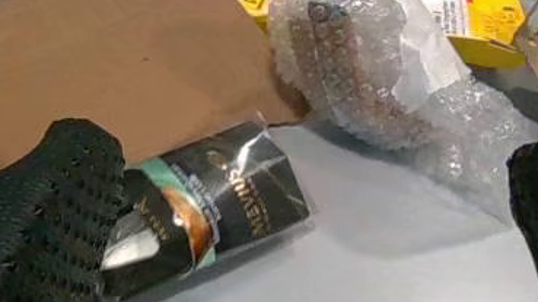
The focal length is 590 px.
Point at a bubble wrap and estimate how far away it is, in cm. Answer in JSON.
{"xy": [369, 59], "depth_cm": 23.4}
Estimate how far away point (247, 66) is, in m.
0.29
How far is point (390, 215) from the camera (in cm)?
23.9
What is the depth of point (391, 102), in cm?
23.4
